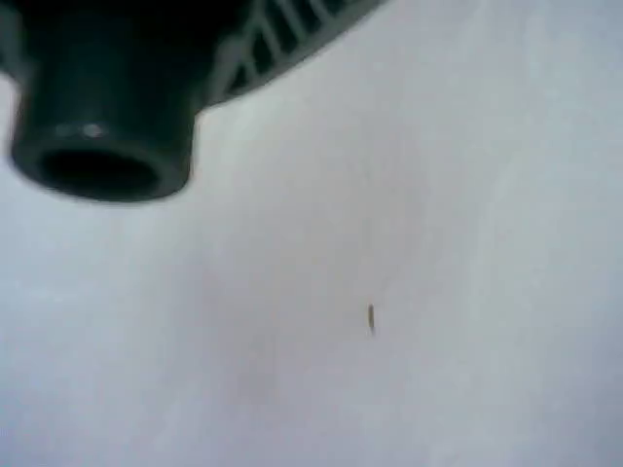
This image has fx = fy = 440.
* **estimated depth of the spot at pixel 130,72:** 4.5 cm
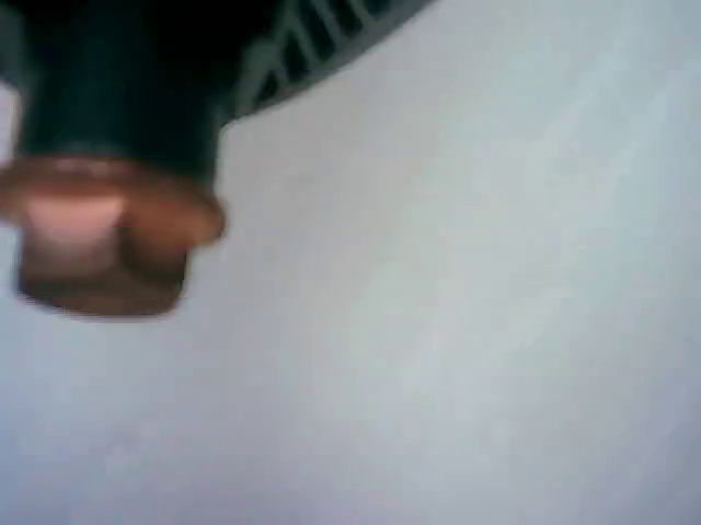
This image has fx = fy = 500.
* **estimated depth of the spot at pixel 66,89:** 6.0 cm
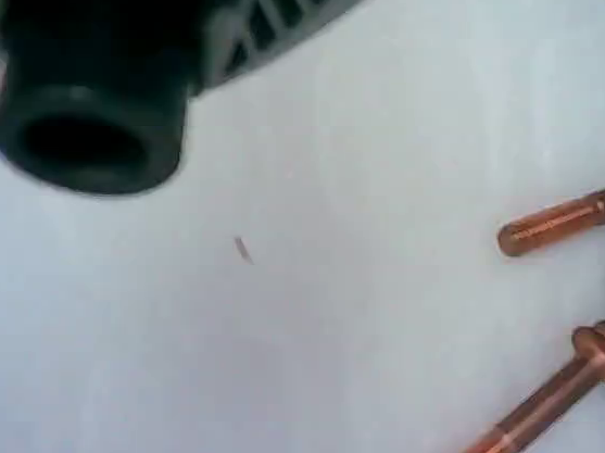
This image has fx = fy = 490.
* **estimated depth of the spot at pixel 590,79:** 22.9 cm
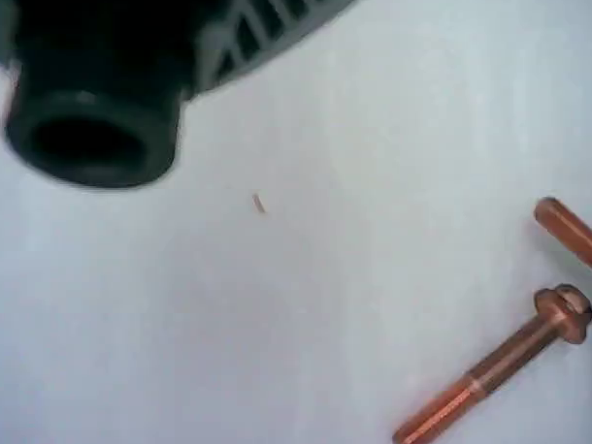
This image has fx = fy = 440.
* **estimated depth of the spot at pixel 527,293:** 23.3 cm
